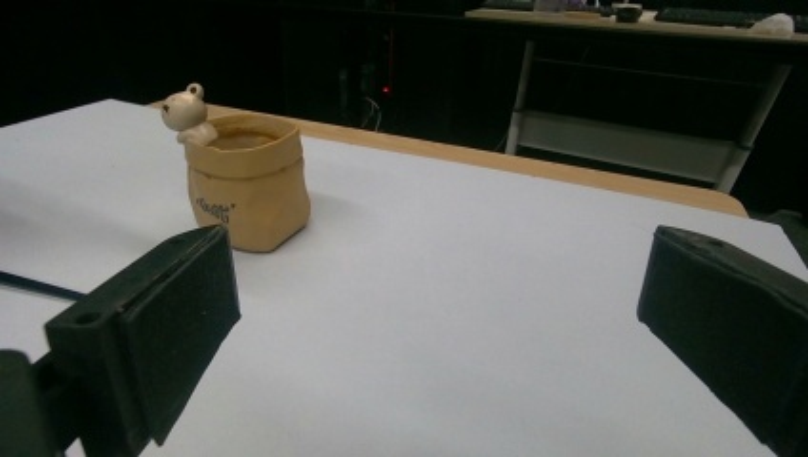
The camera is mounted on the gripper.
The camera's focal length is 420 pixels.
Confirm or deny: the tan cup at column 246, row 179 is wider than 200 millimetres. No
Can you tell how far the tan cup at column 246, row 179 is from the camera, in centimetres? 25.6
